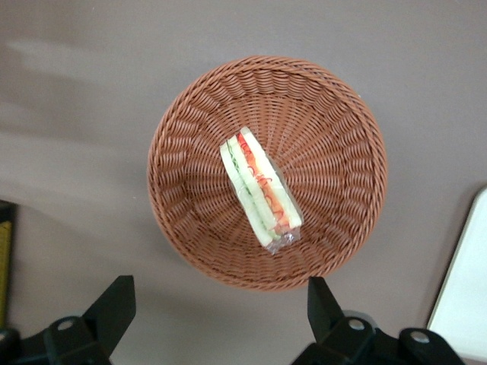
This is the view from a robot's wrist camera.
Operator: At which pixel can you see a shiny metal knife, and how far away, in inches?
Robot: No shiny metal knife visible.
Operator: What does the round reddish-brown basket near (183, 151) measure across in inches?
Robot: 11.4
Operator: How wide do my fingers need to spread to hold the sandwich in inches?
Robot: 2.1
